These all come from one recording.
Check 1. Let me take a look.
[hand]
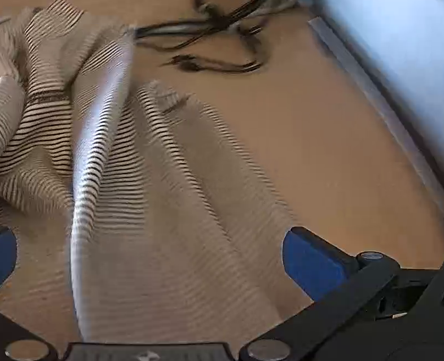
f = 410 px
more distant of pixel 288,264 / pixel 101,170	pixel 101,170
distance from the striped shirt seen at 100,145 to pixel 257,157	4.4 in
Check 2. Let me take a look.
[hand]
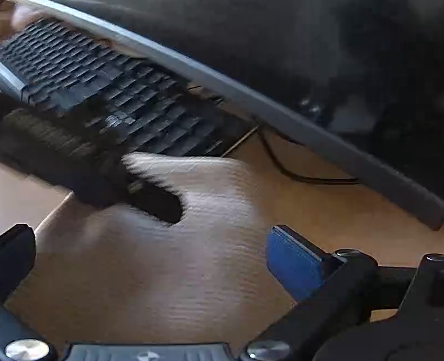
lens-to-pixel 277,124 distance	11.7 in
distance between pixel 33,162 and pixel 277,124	7.5 in
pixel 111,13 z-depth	16.3 in
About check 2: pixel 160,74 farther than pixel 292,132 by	4.6 in
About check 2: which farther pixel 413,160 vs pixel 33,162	pixel 413,160
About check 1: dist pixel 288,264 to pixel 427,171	6.5 in
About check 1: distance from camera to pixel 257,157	11.1 in
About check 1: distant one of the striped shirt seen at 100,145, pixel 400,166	pixel 400,166
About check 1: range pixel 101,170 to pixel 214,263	3.1 in
